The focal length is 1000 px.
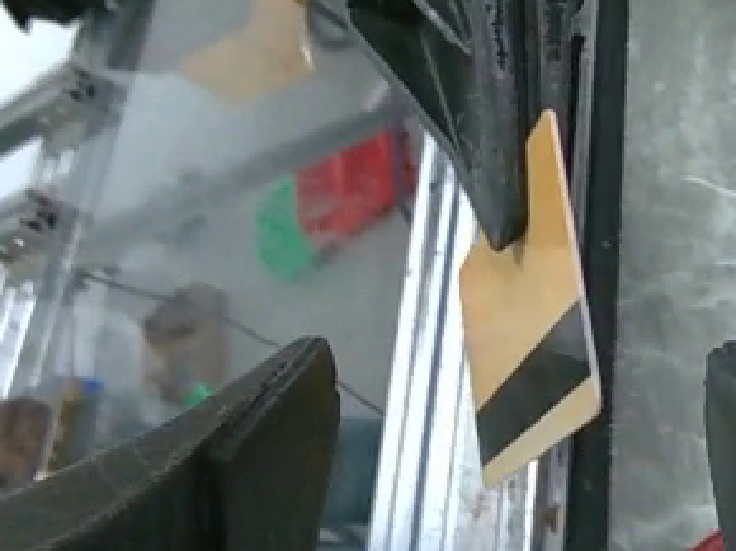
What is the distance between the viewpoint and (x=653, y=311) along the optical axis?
374 mm

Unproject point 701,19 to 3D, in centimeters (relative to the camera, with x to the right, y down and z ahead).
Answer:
(14.2, -11.0, 40.7)

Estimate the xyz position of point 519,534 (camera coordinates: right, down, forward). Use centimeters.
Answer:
(5.8, 10.0, 38.5)

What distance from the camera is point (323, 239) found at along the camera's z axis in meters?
0.56

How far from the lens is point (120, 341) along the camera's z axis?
68.9 centimetres

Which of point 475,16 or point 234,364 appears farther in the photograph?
point 234,364

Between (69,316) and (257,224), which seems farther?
(69,316)

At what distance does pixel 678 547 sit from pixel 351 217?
27.7cm

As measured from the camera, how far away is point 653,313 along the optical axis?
0.37 m

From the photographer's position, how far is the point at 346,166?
573mm

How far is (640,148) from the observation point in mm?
408

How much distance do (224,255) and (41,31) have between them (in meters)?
0.50

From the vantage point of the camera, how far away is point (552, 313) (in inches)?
6.65

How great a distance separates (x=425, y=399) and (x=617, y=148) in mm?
139

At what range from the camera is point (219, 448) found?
10.6 cm

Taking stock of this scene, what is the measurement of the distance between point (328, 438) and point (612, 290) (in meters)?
0.27

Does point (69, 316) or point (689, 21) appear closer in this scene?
point (689, 21)
